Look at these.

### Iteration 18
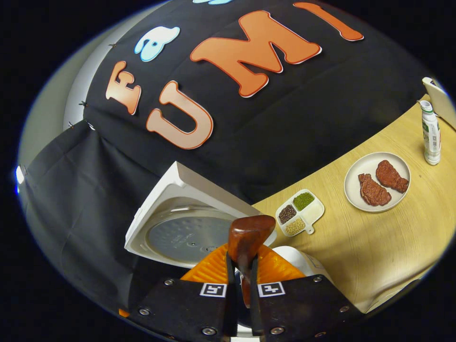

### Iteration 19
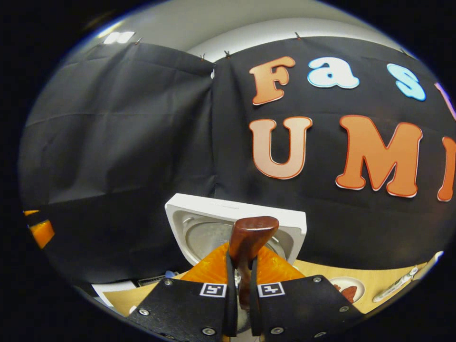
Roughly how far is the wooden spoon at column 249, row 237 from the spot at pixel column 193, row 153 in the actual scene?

90.4 cm

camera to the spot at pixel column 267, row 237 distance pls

8.9 cm

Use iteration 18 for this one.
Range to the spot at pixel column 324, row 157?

54.5 cm

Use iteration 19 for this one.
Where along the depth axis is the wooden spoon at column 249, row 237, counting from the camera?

8.8 cm

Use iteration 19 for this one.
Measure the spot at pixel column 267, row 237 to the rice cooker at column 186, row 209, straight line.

15.9 cm

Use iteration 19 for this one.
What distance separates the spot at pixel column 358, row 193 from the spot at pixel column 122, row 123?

119.8 cm

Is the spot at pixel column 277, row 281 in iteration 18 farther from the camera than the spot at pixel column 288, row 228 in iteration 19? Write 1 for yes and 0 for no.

0

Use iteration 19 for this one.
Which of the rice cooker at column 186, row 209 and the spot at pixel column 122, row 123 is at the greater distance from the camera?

the spot at pixel column 122, row 123

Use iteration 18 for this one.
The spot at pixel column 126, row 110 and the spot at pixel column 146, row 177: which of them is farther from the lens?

the spot at pixel column 146, row 177

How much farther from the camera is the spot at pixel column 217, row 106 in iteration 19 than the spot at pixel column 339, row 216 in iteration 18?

60.3 cm

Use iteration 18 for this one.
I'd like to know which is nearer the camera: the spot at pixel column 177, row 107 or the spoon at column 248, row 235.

the spoon at column 248, row 235

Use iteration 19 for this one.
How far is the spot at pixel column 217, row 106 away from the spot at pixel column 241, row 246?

99.9 cm

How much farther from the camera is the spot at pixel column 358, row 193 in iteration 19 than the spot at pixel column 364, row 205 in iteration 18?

15.1 cm

